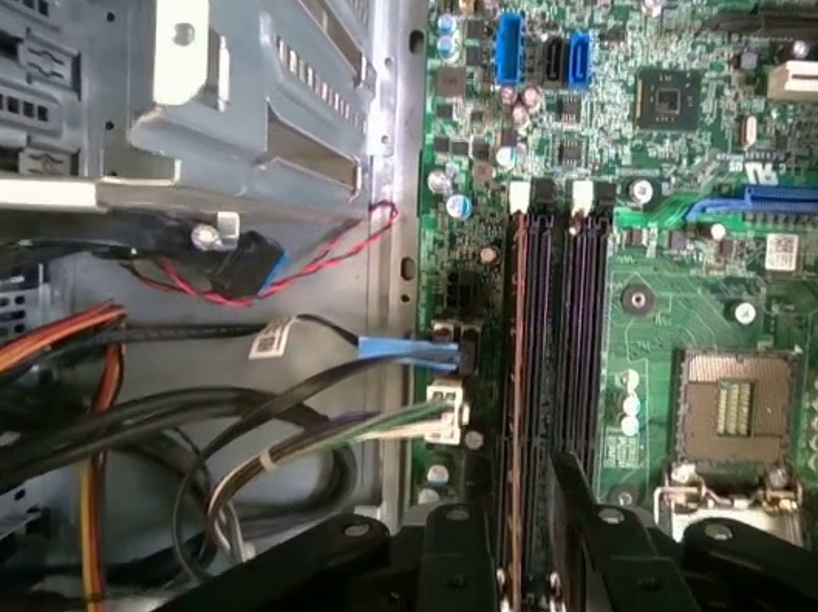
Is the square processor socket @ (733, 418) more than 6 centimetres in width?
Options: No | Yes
No
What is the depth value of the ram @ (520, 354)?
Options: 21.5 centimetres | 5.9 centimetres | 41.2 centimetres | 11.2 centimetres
21.5 centimetres
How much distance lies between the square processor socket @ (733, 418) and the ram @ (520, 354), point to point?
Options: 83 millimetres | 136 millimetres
83 millimetres
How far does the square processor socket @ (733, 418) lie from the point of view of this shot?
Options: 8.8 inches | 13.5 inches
8.8 inches
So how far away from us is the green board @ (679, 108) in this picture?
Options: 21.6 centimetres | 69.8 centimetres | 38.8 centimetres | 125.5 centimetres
21.6 centimetres
